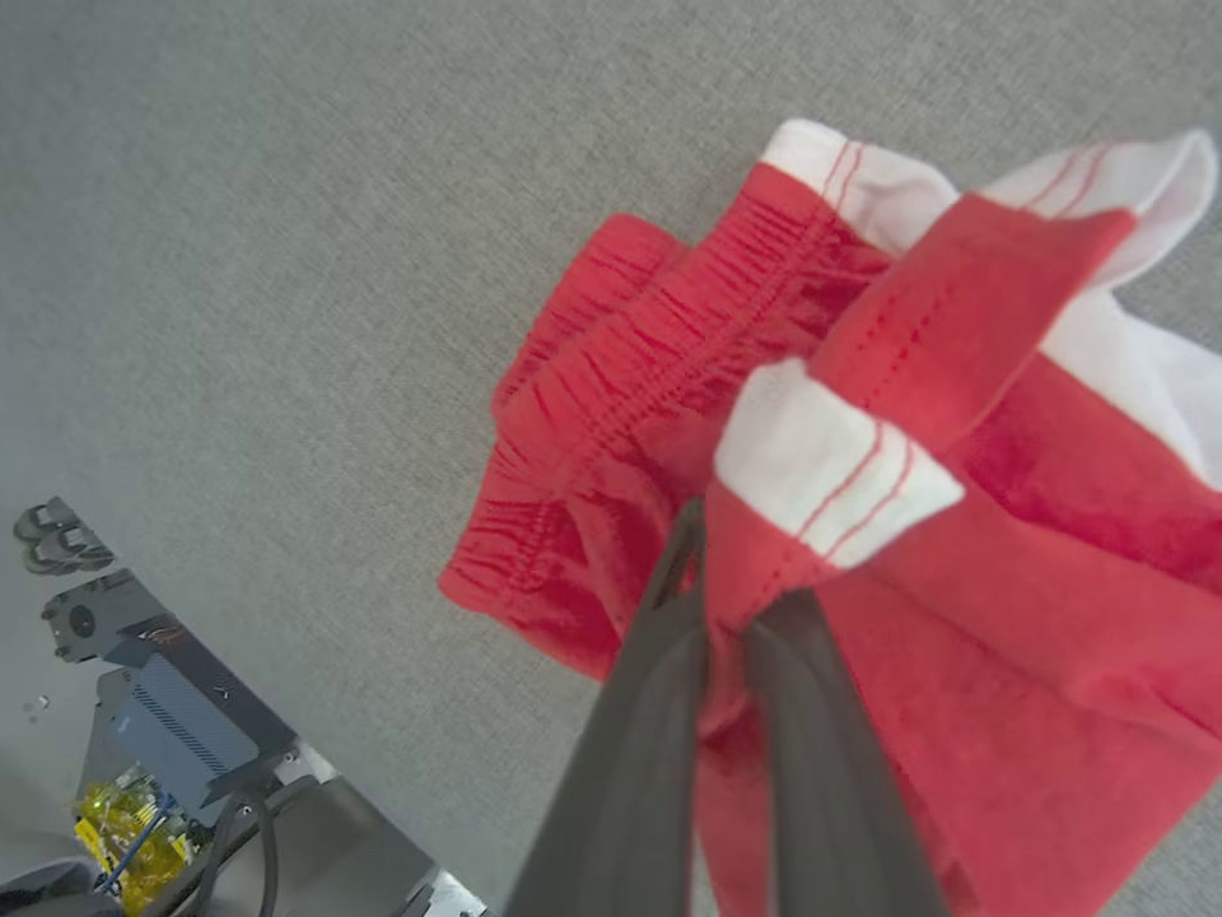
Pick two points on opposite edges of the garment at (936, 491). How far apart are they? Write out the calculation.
True span ≈ 13.9 cm
Edges: (711, 233), (1201, 795)
Apparent span = √((1201 - 711)² + (795 - 233)²) = 746 px
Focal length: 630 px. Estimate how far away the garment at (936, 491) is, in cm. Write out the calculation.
Distance from the camera = focal length · true span / apparent span = 630 · 13.9 / 746 = 11.7 cm
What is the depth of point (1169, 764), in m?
0.113
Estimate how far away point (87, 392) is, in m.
0.187
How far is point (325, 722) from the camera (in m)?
0.189
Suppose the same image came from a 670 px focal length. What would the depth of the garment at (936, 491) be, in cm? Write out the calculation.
Distance from the camera = focal length · true span / apparent span = 670 · 13.9 / 746 = 12.5 cm
